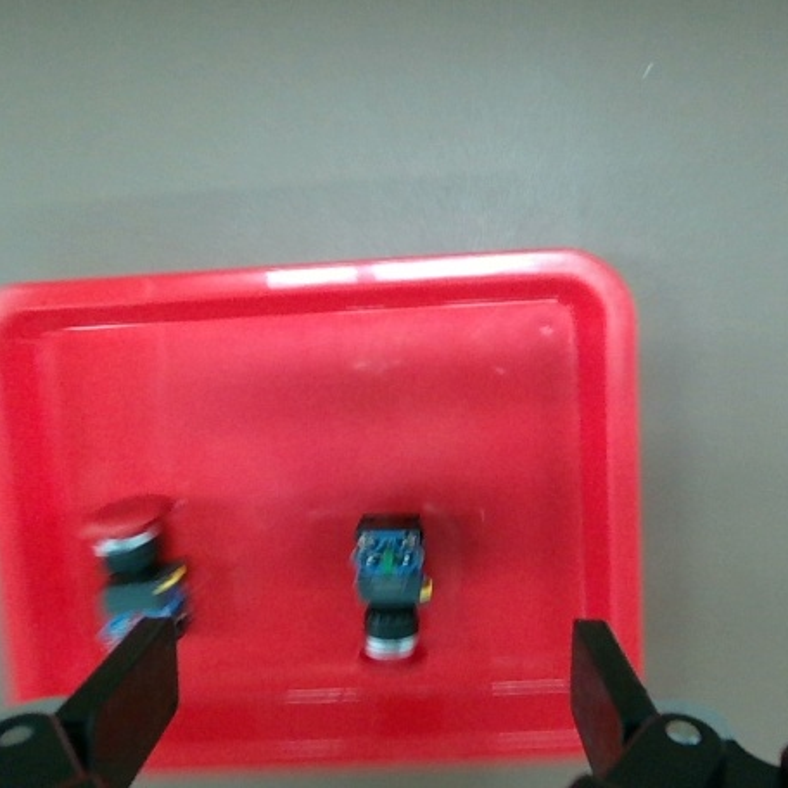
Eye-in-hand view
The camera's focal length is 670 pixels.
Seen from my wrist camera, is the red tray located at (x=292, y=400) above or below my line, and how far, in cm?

up 3.4 centimetres

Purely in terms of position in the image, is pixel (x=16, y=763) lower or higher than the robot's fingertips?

lower

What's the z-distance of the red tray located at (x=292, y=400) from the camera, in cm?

36.5 centimetres

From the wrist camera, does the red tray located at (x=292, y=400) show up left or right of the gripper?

left

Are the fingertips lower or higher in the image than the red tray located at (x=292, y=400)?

lower

